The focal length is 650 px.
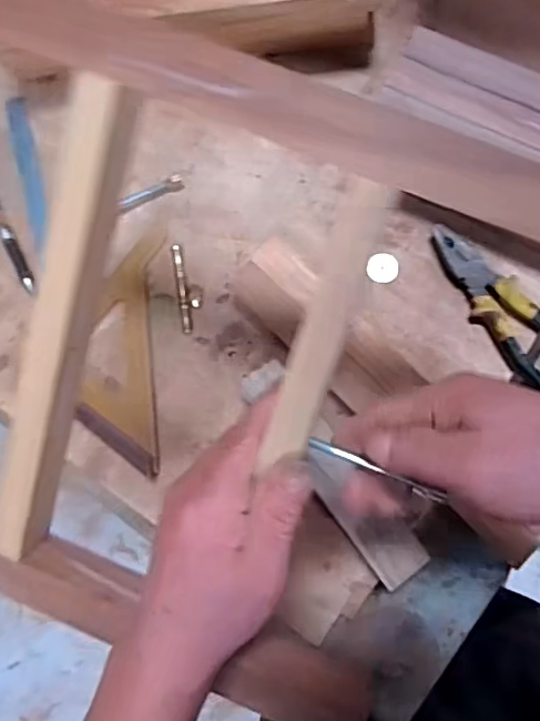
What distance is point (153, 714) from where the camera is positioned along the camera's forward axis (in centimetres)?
32.3

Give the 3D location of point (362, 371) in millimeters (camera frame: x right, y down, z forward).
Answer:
(76, 7, 524)

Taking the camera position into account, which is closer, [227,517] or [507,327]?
[227,517]

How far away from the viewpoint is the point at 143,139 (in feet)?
1.955

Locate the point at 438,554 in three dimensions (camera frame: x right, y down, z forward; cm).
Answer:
(14.6, 16.4, 55.5)

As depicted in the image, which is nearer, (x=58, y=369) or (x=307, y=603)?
(x=58, y=369)

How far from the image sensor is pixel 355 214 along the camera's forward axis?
56.8 cm

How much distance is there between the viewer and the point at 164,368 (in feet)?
1.931

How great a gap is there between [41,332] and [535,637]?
25.36 inches

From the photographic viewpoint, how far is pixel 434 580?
0.555m

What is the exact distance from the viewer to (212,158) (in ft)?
1.958

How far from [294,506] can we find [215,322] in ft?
0.937

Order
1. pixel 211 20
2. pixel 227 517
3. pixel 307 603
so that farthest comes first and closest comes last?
pixel 307 603 → pixel 211 20 → pixel 227 517

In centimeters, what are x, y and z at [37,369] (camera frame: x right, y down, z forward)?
(-12.0, 0.3, 36.1)

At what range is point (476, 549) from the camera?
54.8 cm

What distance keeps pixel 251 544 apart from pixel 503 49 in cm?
55.5

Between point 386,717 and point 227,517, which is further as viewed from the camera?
point 386,717

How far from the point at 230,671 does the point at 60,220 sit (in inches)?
10.74

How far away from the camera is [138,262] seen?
1.951ft

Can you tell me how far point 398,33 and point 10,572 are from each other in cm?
53.1

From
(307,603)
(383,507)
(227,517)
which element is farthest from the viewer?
(307,603)

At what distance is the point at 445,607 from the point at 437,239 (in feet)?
1.022

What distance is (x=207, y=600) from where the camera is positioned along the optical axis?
32.4cm
